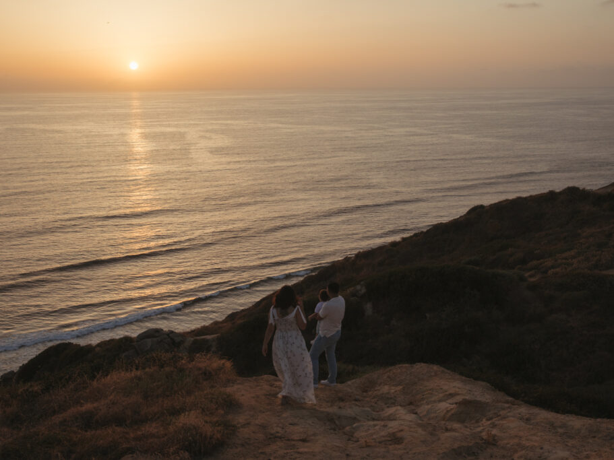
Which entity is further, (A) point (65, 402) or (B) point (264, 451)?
(A) point (65, 402)

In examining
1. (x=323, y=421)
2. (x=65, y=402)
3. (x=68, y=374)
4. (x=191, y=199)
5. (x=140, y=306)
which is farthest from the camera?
(x=191, y=199)

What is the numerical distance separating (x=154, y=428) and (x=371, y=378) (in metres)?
5.34

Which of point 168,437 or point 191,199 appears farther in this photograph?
point 191,199

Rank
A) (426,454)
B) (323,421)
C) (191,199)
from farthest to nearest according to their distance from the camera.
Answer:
1. (191,199)
2. (323,421)
3. (426,454)

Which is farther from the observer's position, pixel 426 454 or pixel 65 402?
pixel 65 402

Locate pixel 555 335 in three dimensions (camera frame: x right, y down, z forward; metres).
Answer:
(6.38, 2.72, 13.23)

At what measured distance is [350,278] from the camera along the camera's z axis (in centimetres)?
2565

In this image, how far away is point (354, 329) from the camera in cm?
1633

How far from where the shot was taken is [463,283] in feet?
53.6

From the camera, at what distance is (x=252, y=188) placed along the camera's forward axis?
61.8 metres

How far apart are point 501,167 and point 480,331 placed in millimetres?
66872

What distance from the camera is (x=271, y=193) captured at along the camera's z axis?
59378mm

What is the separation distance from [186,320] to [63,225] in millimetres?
22499

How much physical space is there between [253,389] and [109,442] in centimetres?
323

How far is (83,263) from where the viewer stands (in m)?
36.3

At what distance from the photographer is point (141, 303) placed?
31.2 meters

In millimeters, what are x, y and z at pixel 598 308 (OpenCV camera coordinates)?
(8019, 2167, 14135)

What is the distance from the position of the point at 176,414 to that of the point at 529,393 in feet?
22.5

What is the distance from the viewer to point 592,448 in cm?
733

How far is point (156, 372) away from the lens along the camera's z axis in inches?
459

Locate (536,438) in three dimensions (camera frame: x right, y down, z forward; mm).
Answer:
(3409, 3108, 7654)

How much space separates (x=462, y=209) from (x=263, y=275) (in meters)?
25.7
